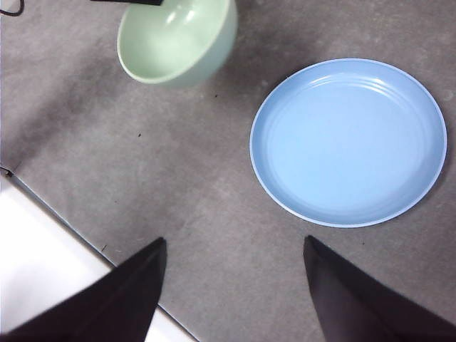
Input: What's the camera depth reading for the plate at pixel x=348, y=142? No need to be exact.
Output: 14 in.
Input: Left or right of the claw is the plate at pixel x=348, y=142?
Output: Right.
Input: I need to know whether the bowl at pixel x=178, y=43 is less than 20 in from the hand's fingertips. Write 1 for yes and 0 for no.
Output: 1
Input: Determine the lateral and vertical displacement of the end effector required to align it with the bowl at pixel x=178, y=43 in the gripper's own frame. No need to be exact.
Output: 3 in to the left, 3 in up.
